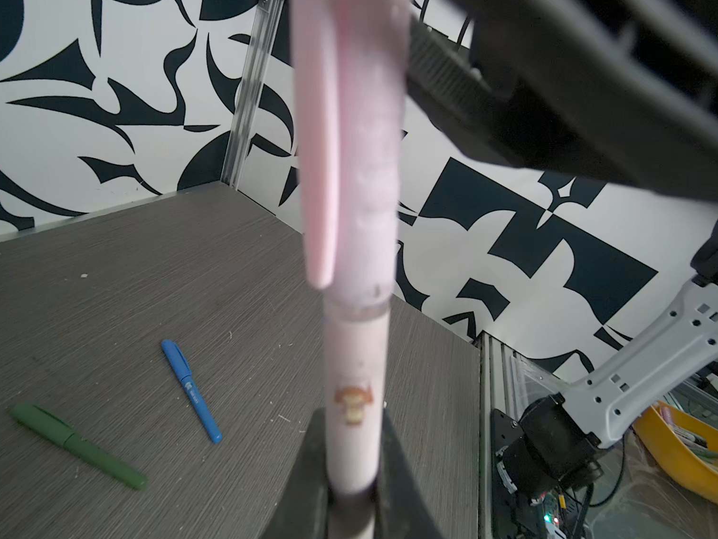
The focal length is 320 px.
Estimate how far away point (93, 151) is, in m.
0.522
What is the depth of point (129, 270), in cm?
47.8
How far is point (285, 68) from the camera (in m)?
0.717
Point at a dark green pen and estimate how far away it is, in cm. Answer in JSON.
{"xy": [33, 417], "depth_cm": 29.1}
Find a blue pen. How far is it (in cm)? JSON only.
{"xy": [173, 353], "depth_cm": 39.3}
